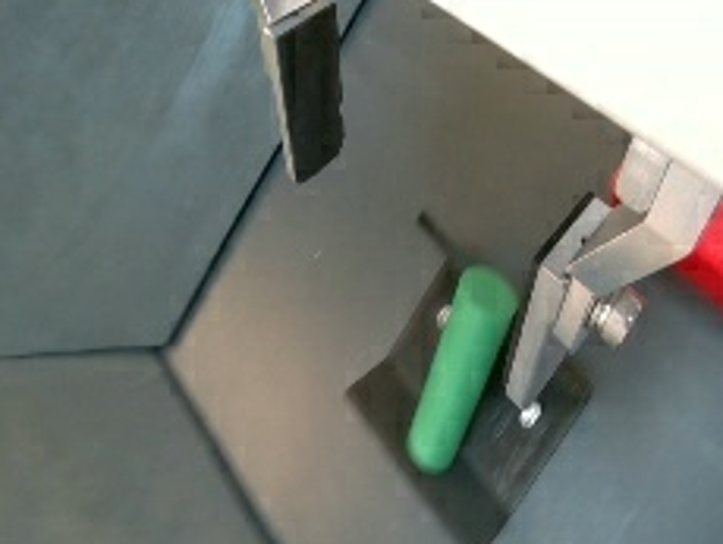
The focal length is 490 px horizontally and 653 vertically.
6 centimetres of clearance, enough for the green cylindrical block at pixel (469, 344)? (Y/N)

Y

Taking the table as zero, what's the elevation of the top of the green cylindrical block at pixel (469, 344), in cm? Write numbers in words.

nine centimetres

